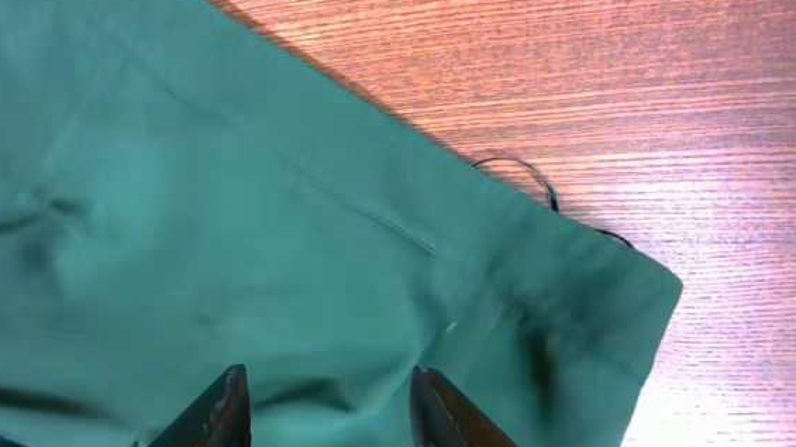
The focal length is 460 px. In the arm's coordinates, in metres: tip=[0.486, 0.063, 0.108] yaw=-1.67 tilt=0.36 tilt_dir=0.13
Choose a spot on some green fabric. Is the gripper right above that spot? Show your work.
Green fabric: at (173, 216)
Where the gripper would land: (361, 279)
Offset right in the image ≈ -0.087 m
Offset up in the image ≈ 0.027 m
Image right, in the arm's axes = (cos(yaw), sin(yaw)) = (cos(-1.67), sin(-1.67)) = (-0.099, -0.995)
Image up, in the arm's axes = (-sin(yaw), cos(yaw)) = (0.995, -0.099)
Move = offset right * image right + offset up * image up = -0.087 * (-0.099, -0.995) + 0.027 * (0.995, -0.099) = (0.035, 0.084) m
New position = tip + move = (0.486, 0.063) + (0.035, 0.084) = (0.521, 0.147) m
Distance to move = sqrt(0.035^2 + 0.084^2) = 0.091 m
Lined up (within 0.02 m)? 0.091 >= 0.02, so no
